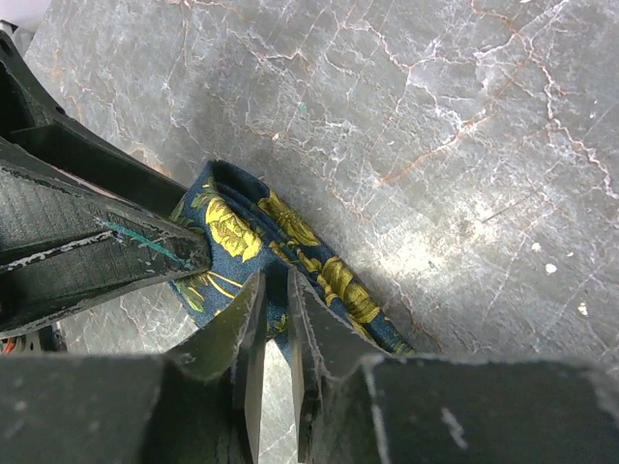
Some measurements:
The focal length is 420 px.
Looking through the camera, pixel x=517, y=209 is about 5 inches away.
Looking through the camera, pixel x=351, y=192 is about 7 inches away.
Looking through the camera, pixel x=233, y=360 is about 3 inches away.
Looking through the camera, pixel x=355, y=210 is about 7 inches away.
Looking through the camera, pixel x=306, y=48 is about 7 inches away.
